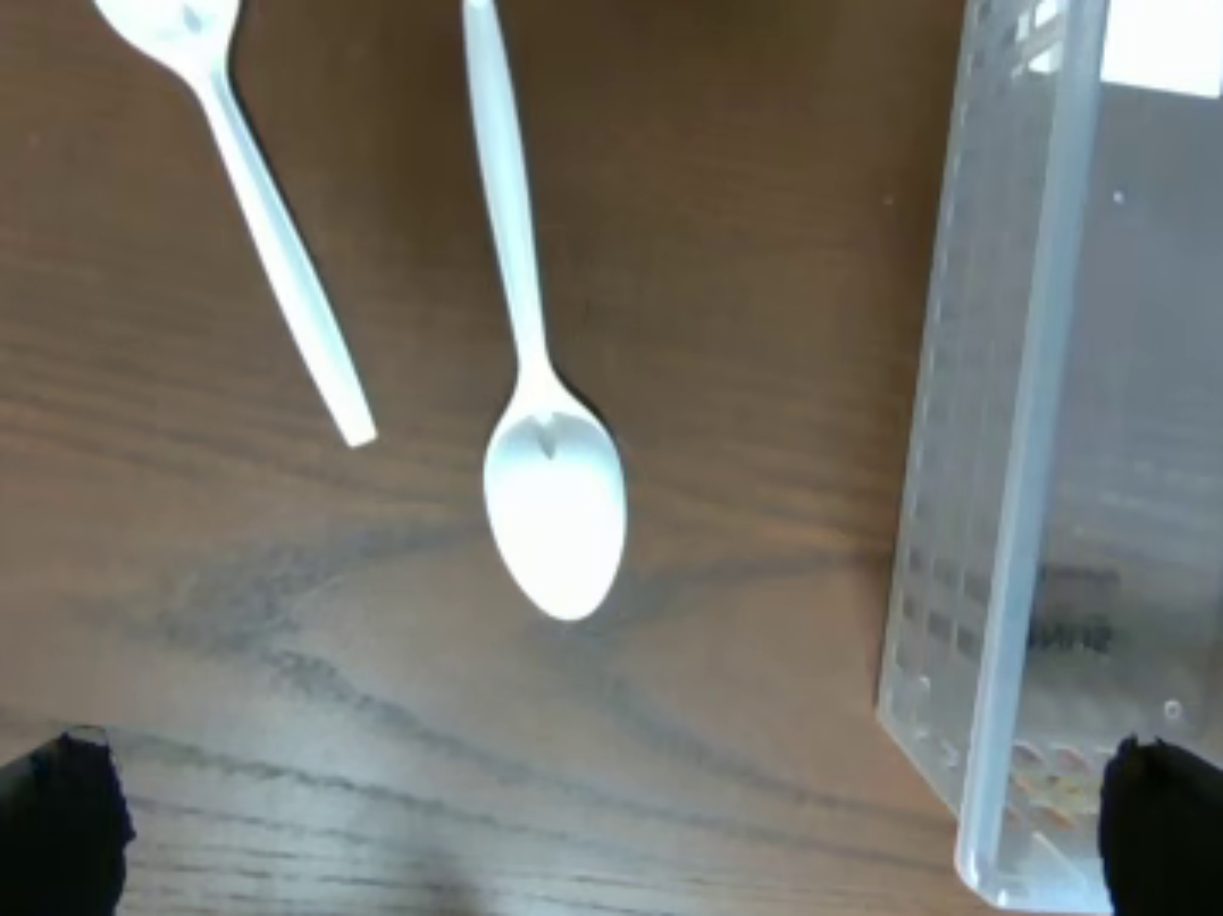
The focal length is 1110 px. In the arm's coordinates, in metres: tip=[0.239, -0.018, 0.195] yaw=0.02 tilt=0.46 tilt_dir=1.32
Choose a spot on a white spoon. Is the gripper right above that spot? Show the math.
White spoon: at (550, 454)
Spot straight below the gripper: (497, 526)
Offset right in the image ≈ 0.014 m
Offset up in the image ≈ 0.020 m
Image right, in the arm's axes = (cos(yaw), sin(yaw)) = (cos(0.02), sin(0.02)) = (1.000, 0.020)
Image up, in the arm's axes = (-sin(yaw), cos(yaw)) = (-0.020, 1.000)
Move = offset right × image right + offset up × image up = 0.014 × (1.000, 0.020) + 0.020 × (-0.020, 1.000) = (0.014, 0.020) m
Goal = tip + move = (0.239, -0.018) + (0.014, 0.020) = (0.253, 0.002) m
Length of the move = √(0.014² + 0.020²) = 0.024 m
Lined up (within 0.02 m)? 0.024 ≥ 0.02, so no
